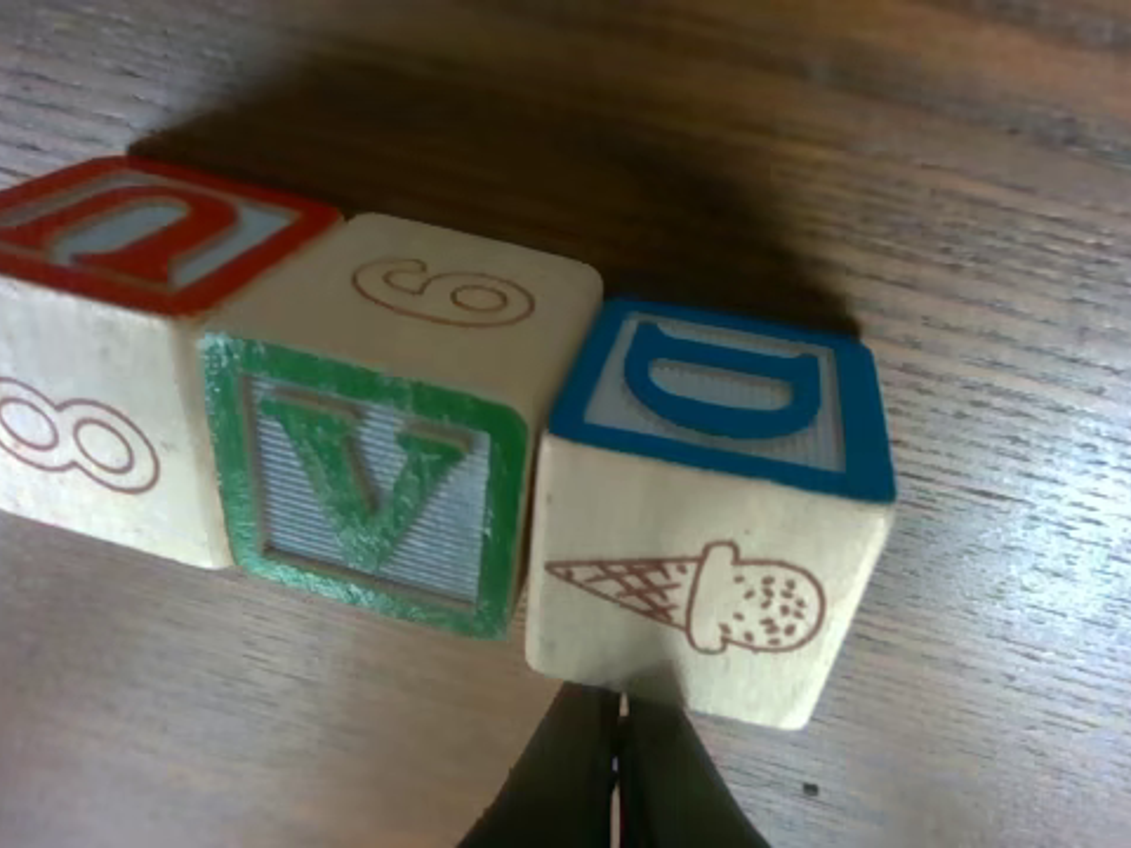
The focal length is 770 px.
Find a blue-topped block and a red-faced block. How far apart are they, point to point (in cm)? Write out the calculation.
Blue-topped block: at (705, 389), depth ≈ 6.9 cm
Red-faced block: at (62, 279), depth ≈ 6.4 cm
Gap across the image ≈ 5.6 cm
Depth gap = 6.9 − 6.4 = 0.5 cm
Distance = √(gap across the image² + depth gap²) = √(5.6² + 0.5²) = 5.6 cm
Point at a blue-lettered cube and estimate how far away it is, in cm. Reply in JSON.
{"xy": [717, 493], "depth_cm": 6.0}
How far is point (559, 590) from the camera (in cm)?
6.8
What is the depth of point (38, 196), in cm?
7.5
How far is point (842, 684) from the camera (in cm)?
11.3
